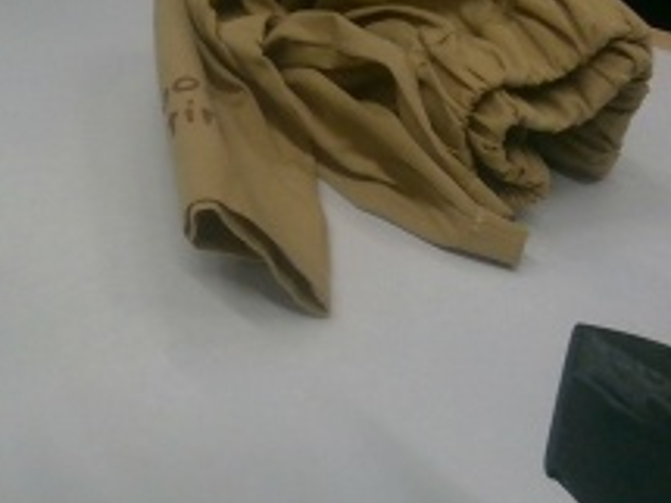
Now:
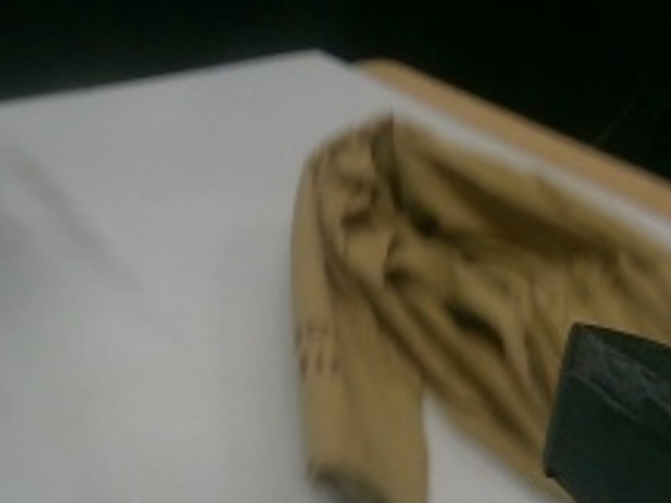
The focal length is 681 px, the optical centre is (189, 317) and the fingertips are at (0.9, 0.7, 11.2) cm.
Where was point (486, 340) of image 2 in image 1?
[379, 104]
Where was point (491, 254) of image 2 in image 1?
[375, 18]
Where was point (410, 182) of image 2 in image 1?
out of view
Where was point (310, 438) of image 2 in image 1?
[183, 184]
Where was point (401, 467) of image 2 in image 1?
[295, 228]
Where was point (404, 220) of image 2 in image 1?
[280, 5]
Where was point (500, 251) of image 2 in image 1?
[385, 13]
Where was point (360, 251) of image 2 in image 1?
[234, 33]
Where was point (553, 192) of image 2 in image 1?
out of view
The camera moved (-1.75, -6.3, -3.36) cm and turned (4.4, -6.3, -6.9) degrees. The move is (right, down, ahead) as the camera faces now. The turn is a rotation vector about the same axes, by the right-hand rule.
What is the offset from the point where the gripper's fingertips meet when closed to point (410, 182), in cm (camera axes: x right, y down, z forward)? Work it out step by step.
Same point in image 1: out of view, so can't triangulate
Depth ≈ 32.9 cm
Right of the camera = (x - centre x) * depth / focal length = (410 - 189) * 32.9 / 681 = 10.7 cm
Down from the camera = (y - centre y) * depth / focal length = (182 - 317) * 32.9 / 681 = -6.5 cm
From the fingertips = (right, down, depth) - fingertips = (10.7, -6.5, 32.9) - (0.9, 0.7, 11.2) = (9.8, -7.2, 21.7) cm
Would the fingertips close on that exact spot? no
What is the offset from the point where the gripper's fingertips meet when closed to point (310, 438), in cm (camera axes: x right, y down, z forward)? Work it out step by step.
Same point in image 1: (183, 184)
Lens distortion: small
With the camera's turn undone = (183, 184) rotated by (-4.4, 6.3, 6.9) degrees = (270, 242)
Disparity in y = 242 - 438 = -196 px
Pixels from centre = 242 - 317 = -75 px
Depth = (focal length * move down - pixels from centre * move ahead) / disparity = (681 * (-6.3) - (-75) * (-3.36)) / (-196) = (-4290.3 - 252) / (-196) = -4542.3 / (-196) = 23.2 cm
Right of the camera = (x - centre x) * depth / focal length = (310 - 189) * 23.2 / 681 = 4.1 cm
Down from the camera = (y - centre y) * depth / focal length = (438 - 317) * 23.2 / 681 = 4.1 cm
From the fingertips = (right, down, depth) - fingertips = (4.1, 4.1, 23.2) - (0.9, 0.7, 11.2) = (3.2, 3.4, 12.0) cm
Would the fingertips close on that exact spot? no
